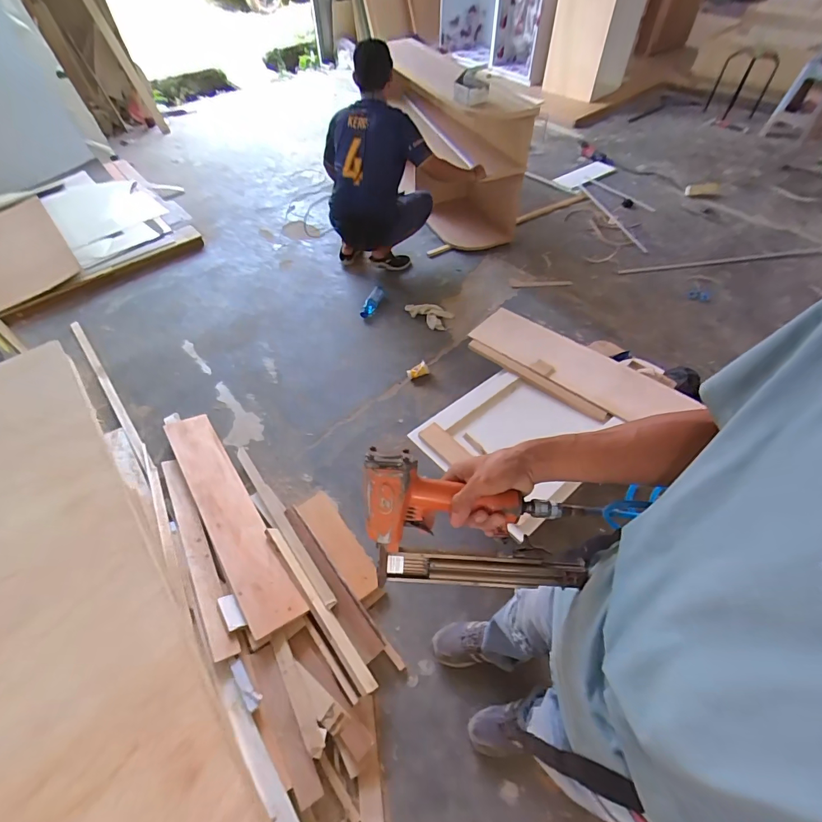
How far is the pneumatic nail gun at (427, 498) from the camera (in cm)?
53.7
